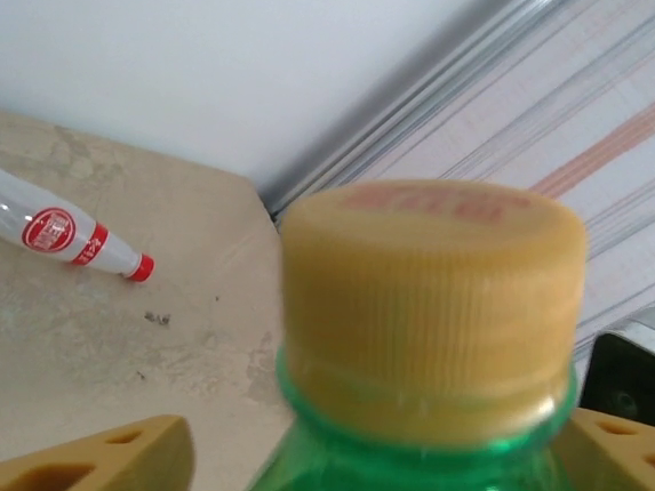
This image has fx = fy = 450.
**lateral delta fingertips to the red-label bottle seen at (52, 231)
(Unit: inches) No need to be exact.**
11 to the left

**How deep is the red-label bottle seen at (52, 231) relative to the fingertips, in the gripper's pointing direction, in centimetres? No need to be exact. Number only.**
29

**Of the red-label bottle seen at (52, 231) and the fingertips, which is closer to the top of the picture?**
the red-label bottle seen at (52, 231)

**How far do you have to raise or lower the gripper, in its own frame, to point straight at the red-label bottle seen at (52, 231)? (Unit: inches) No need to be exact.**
3 down

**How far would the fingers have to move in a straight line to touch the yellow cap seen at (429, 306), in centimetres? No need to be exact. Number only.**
5

